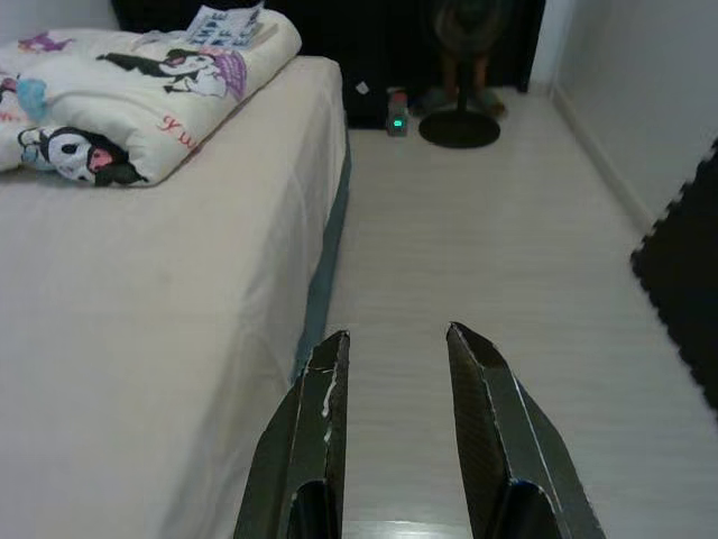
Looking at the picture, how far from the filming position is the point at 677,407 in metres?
0.955

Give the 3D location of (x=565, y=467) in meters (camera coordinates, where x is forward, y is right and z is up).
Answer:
(0.070, 0.031, -0.030)

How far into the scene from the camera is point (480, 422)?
0.266ft

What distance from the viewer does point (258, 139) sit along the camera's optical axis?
885 millimetres

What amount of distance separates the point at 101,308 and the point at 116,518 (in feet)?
0.920

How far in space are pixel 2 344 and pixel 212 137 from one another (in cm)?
51.7

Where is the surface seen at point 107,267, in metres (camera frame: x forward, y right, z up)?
(0.644, -0.363, 0.004)

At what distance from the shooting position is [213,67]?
0.928 m

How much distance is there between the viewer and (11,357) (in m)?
0.529

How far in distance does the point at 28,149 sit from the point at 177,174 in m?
0.263

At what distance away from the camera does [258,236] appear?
0.683 meters

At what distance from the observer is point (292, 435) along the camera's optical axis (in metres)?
0.075

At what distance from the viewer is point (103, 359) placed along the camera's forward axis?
521 mm

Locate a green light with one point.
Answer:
(396, 122)

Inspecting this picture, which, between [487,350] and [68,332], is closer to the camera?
[487,350]

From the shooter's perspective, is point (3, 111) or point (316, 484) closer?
point (316, 484)

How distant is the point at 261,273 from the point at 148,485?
1.013 ft

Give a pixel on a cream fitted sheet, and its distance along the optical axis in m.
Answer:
(146, 291), 0.602 m

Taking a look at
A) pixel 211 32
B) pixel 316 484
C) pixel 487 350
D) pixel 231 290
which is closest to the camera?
pixel 316 484
